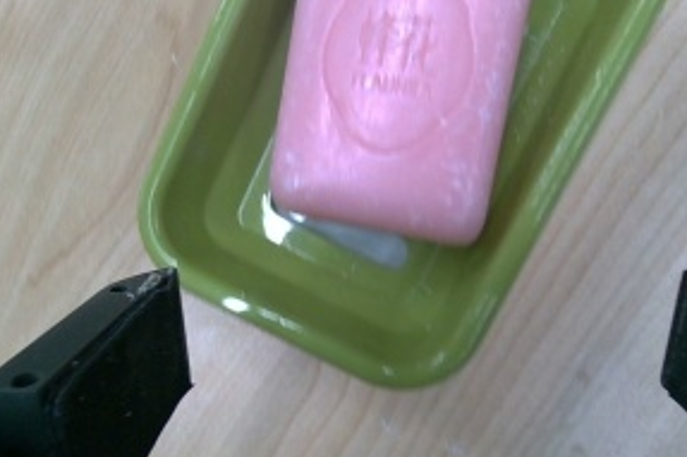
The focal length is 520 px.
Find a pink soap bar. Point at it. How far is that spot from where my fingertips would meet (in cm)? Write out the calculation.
Where the fingertips would meet: at (415, 317), depth ≈ 11.4 cm
Pink soap bar: at (400, 63), depth ≈ 11.3 cm
Ahead = object depth - fingertip depth = 11.3 - 11.4 = -0.1 cm
Right of the fingertips ≈ -0.3 cm
Down from the fingertips ≈ -5.5 cm
Total distance = √(ahead² + right² + down²) = √((-0.1)² + (-0.3)² + (-5.5)²) = 5.5 cm
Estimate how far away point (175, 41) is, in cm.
15.7
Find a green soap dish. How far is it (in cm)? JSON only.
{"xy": [391, 319], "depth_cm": 14.6}
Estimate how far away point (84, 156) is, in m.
0.164
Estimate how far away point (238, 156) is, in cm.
14.5
